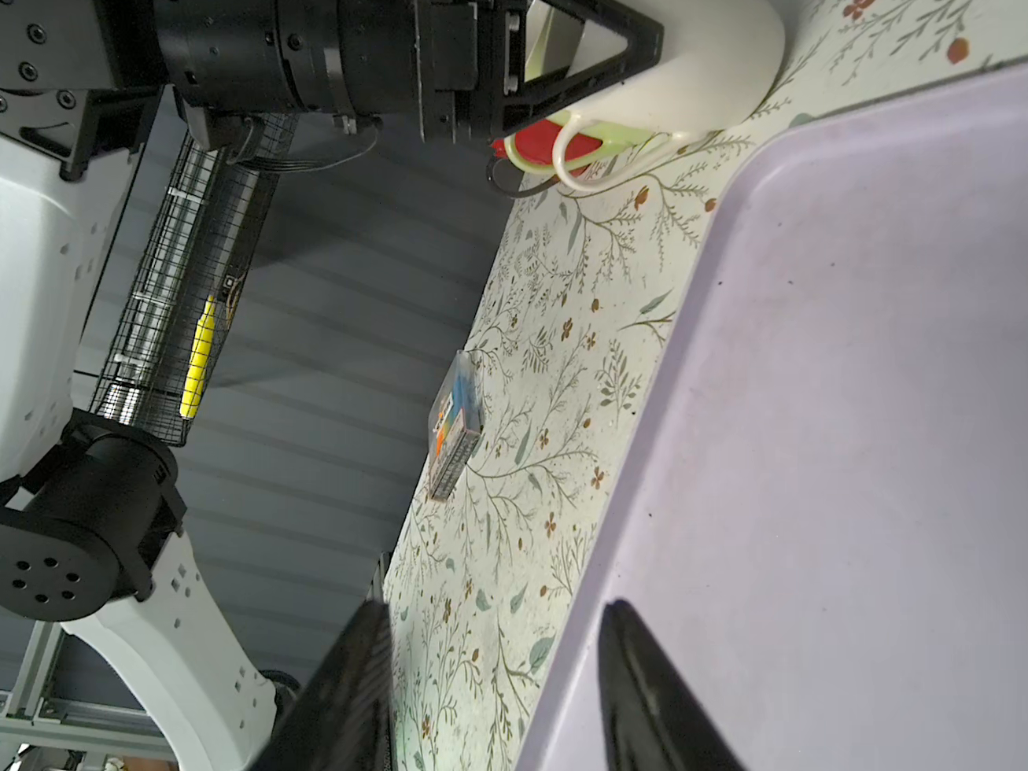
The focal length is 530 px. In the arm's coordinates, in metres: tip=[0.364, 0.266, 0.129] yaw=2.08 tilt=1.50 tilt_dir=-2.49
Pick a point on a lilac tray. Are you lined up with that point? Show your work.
Lilac tray: at (939, 541)
Going straight down, the gripper lands at: (926, 741)
Offset right in the image ≈ 0.029 m
Offset up in the image ≈ 0.032 m
Image right, in the arm's axes = (cos(yaw), sin(yaw)) = (cos(2.08), sin(2.08)) = (-0.487, 0.873)
Image up, in the arm's axes = (-sin(yaw), cos(yaw)) = (-0.873, -0.487)
Move = offset right × image right + offset up × image up = 0.029 × (-0.487, 0.873) + 0.032 × (-0.873, -0.487) = (-0.042, 0.010) m
New position = tip + move = (0.364, 0.266) + (-0.042, 0.010) = (0.322, 0.276) m
Length of the move = √((-0.042)² + 0.010²) = 0.043 m
Lined up (within 0.02 m)? 0.043 ≥ 0.02, so no
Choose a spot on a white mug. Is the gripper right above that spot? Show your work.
White mug: at (708, 83)
Going straight down, the gripper lands at: (926, 741)
Offset right in the image ≈ 0.080 m, after correcting for the viewing angle (in raw pixels, the point is left of the landing spot)
Offset up in the image ≈ 0.222 m
Image right, in the arm's axes = (cos(yaw), sin(yaw)) = (cos(2.08), sin(2.08)) = (-0.487, 0.873)
Image up, in the arm's axes = (-sin(yaw), cos(yaw)) = (-0.873, -0.487)
Move = offset right × image right + offset up × image up = 0.080 × (-0.487, 0.873) + 0.222 × (-0.873, -0.487) = (-0.233, -0.038) m
New position = tip + move = (0.364, 0.266) + (-0.233, -0.038) = (0.131, 0.228) m
Length of the move = √((-0.233)² + (-0.038)²) = 0.236 m
Lined up (within 0.02 m)? 0.236 ≥ 0.02, so no
